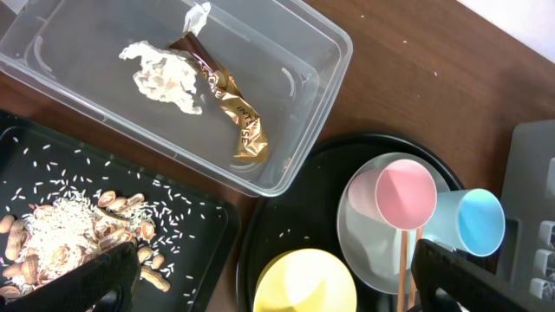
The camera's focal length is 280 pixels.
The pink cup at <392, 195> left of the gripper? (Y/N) N.
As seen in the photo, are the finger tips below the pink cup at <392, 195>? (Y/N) Y.
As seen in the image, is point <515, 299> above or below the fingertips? Below.
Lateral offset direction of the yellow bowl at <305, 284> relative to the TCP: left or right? Right.
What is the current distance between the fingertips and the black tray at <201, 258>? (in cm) 26.1 centimetres.
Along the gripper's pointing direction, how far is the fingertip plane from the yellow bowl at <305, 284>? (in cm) 17.3 centimetres.
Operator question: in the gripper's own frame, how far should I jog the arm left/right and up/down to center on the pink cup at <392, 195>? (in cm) 13.1 centimetres to the right, 10.9 centimetres down.
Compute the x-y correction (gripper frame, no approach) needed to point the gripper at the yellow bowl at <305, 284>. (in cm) 3.5 centimetres to the right, 22.5 centimetres down.
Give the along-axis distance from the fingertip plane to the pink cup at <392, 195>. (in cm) 19.8 centimetres.
